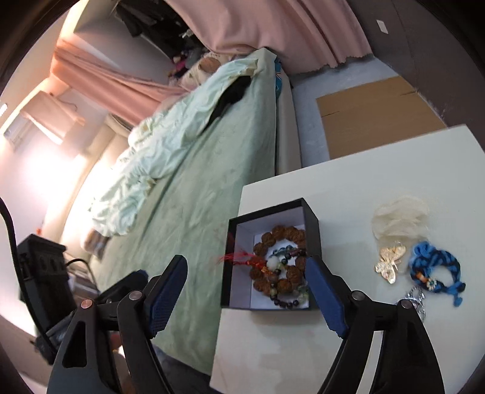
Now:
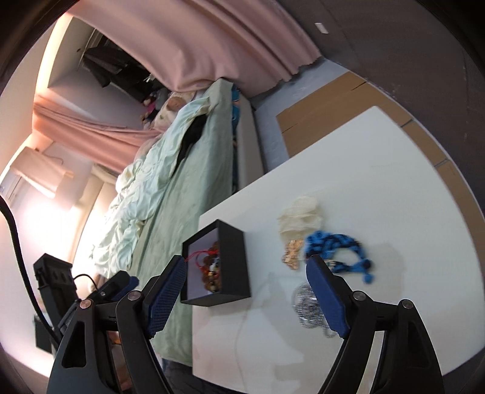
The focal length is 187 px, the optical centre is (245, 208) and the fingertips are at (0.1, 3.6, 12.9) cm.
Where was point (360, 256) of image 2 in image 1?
[456, 278]
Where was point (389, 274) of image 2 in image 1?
[476, 301]
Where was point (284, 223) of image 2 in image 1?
[391, 224]
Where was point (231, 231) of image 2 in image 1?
[312, 217]
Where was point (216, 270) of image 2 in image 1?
[281, 267]
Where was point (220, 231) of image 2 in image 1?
[305, 214]
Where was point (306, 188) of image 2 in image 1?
[401, 186]
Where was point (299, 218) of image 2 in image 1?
[412, 223]
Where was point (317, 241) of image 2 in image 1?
[425, 255]
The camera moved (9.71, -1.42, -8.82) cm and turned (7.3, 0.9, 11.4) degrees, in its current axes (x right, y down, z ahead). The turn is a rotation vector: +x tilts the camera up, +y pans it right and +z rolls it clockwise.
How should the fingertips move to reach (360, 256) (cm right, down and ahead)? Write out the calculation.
Match in image 1: (456, 278)
Lens distortion: too large to triangulate
Depth: about 16.3 cm
Right of the camera: about 12.0 cm
Down from the camera: about 5.0 cm
Offset = (right, down, depth) - fingertips = (12.0, 5.0, 16.3) - (0.1, 3.6, 12.9) = (11.9, 1.4, 3.4) cm
Between the fingers? no
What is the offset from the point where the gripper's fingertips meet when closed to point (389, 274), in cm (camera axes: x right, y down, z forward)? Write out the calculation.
Match in image 1: (476, 301)
Lens distortion: too large to triangulate
Depth: about 13.5 cm
Right of the camera: about 14.2 cm
Down from the camera: about 6.5 cm
Offset = (right, down, depth) - fingertips = (14.2, 6.5, 13.5) - (0.1, 3.6, 12.9) = (14.1, 2.9, 0.6) cm
Between the fingers? no
